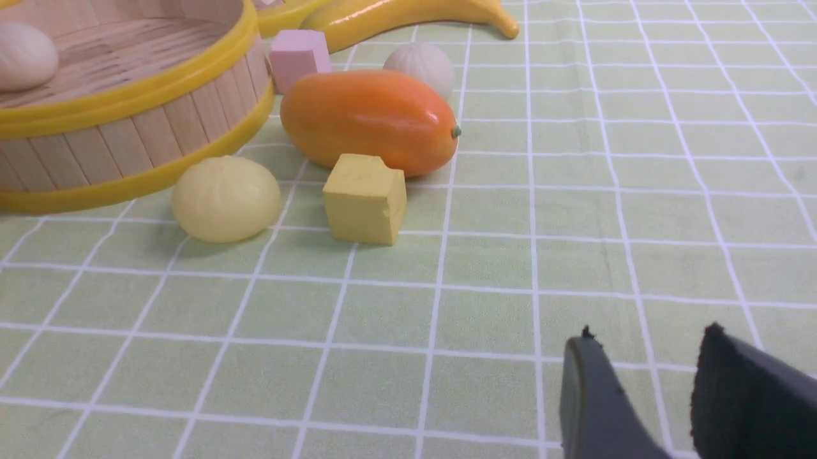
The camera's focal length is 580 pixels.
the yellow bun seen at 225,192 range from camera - 307 millimeters
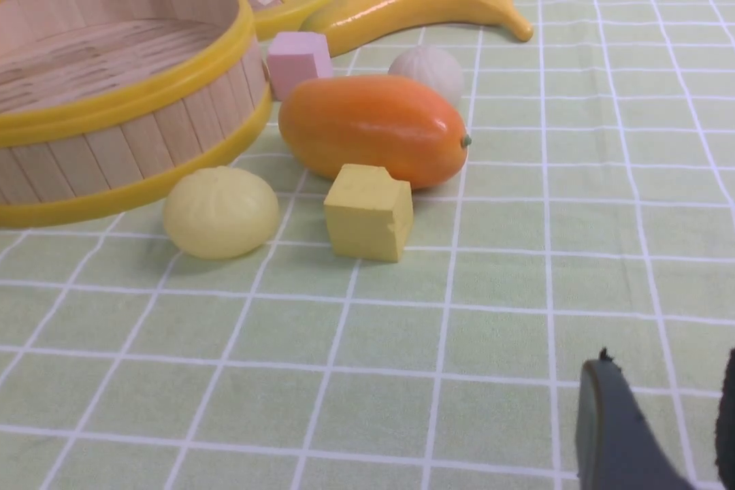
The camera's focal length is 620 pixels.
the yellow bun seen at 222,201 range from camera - 308 millimeters
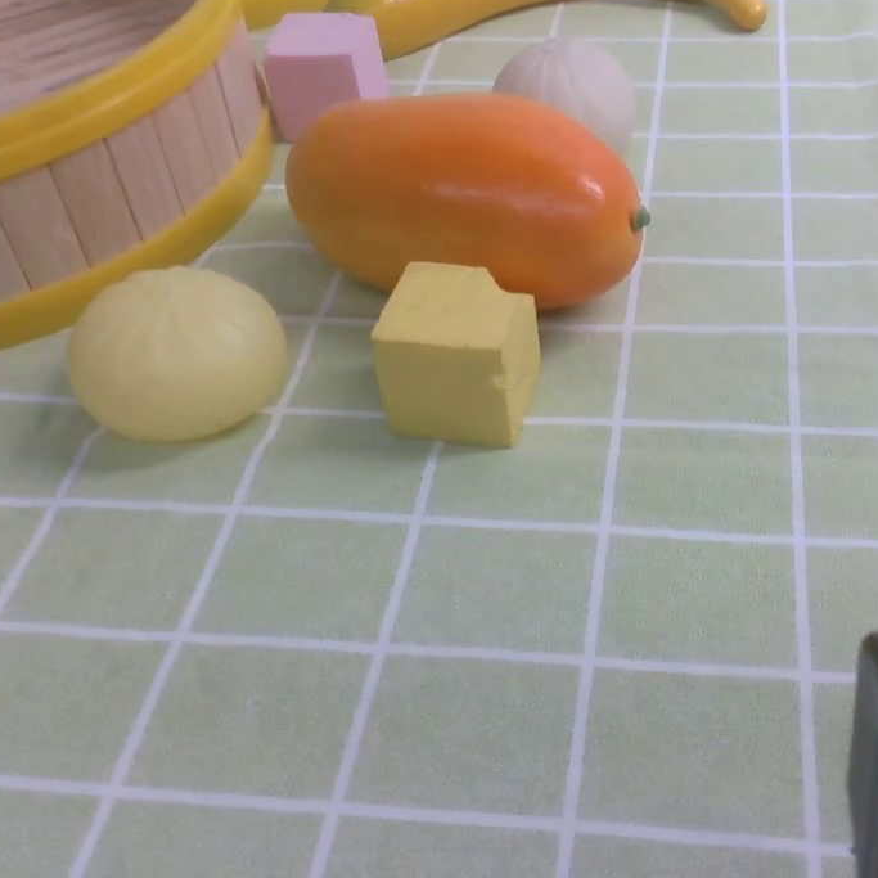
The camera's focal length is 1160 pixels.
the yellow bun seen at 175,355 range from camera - 305 millimeters
